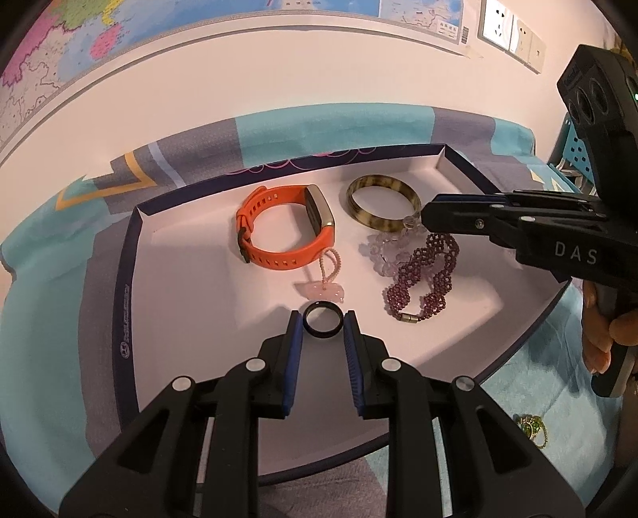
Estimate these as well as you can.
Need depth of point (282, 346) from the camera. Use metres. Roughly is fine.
approx. 0.09m

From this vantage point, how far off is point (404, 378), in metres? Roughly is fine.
approx. 0.07m

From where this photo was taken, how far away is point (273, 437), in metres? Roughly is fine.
approx. 0.09m

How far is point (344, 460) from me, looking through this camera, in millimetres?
approx. 66mm

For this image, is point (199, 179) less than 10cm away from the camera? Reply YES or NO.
NO

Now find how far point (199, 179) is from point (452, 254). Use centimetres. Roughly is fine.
approx. 24cm

